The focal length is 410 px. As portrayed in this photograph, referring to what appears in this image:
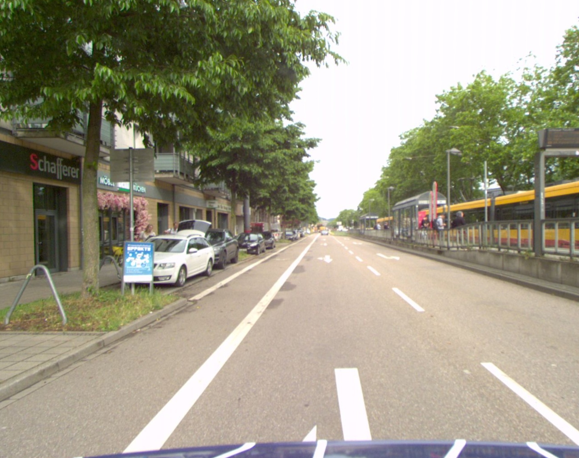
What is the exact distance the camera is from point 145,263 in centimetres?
939

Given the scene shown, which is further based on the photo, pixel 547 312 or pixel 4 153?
pixel 4 153

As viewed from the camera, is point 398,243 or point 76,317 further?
point 398,243

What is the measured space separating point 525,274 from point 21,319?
1127 centimetres

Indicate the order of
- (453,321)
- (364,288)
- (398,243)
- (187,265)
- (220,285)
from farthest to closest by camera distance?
(398,243)
(220,285)
(187,265)
(364,288)
(453,321)

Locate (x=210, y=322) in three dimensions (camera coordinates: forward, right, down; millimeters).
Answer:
(7865, -1453, 1769)

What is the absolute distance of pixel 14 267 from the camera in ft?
41.1

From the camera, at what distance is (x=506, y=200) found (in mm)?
24220

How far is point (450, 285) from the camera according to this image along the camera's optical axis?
1101 cm

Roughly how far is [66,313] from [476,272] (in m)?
11.0

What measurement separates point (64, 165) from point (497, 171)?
3873 cm

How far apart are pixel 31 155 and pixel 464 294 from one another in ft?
42.7

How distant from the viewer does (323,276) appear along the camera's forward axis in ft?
47.6

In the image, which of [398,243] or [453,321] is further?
[398,243]

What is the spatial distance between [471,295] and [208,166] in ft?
56.7

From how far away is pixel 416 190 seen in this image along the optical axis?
66.4m

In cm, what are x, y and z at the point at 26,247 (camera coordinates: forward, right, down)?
(1298, -780, 56)

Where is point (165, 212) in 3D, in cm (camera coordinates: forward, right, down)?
(2459, -709, -94)

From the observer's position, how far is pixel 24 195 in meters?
13.0

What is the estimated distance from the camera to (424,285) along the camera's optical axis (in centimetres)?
1117

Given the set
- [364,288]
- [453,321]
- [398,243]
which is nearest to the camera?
[453,321]

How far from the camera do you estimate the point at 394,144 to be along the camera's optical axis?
199 feet

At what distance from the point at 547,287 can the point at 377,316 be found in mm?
4570
